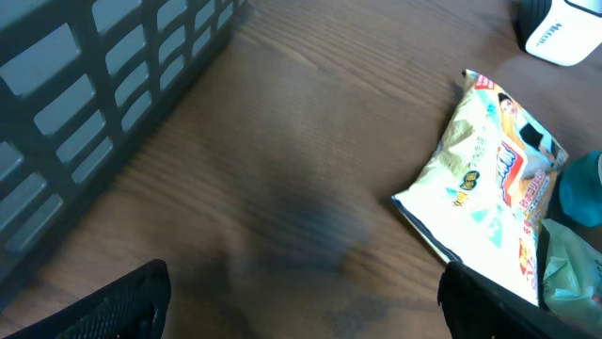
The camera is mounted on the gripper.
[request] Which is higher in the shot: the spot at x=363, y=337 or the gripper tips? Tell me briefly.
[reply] The gripper tips are higher in the shot.
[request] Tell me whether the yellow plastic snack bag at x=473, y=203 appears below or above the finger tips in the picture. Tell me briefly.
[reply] In the picture, the yellow plastic snack bag at x=473, y=203 is above the finger tips.
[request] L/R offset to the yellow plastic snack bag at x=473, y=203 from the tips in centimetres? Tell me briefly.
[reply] Should be 11.6 centimeters to the right.
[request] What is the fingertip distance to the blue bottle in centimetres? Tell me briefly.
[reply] 31.3 centimeters away.
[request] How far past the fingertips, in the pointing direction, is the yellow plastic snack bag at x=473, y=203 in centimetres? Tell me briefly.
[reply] Roughly 10.4 centimeters ahead of the tips.
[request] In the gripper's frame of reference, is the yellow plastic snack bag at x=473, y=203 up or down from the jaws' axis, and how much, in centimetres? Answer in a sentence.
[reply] It's 3.9 centimeters down.
